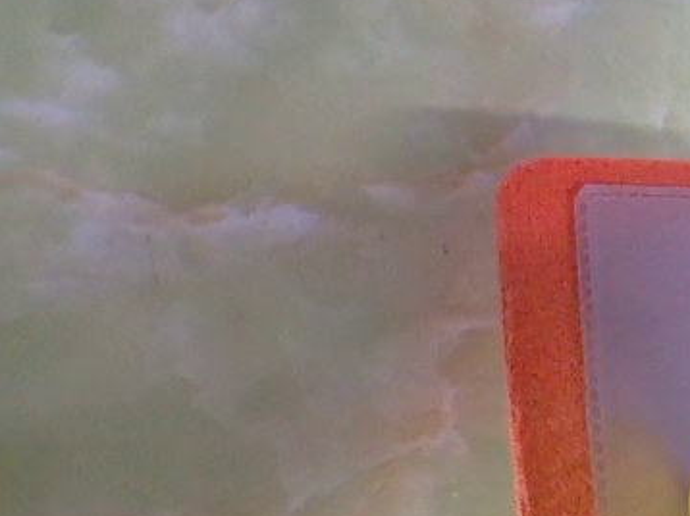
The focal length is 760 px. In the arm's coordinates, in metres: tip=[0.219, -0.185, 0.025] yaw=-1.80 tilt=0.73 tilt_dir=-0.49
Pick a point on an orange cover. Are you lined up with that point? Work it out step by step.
Orange cover: pixel (544, 343)
Going straight down, the gripper lands at: (294, 413)
Gap right in the picture ≈ 0.038 m
Gap up in the picture ≈ 0.010 m
Picture right, in the arm's axes = (cos(yaw), sin(yaw)) = (cos(-1.80), sin(-1.80)) = (-0.227, -0.974)
Picture up, in the arm's axes = (-sin(yaw), cos(yaw)) = (0.974, -0.227)
Move = gap right * picture right + gap up * picture up = 0.038 * (-0.227, -0.974) + 0.010 * (0.974, -0.227) = (0.001, -0.039) m
New position = tip + move = (0.219, -0.185) + (0.001, -0.039) = (0.220, -0.224) m
Distance to move = sqrt(0.001^2 + (-0.039)^2) = 0.039 m
Lined up (within 0.02 m)? 0.039 >= 0.02, so no
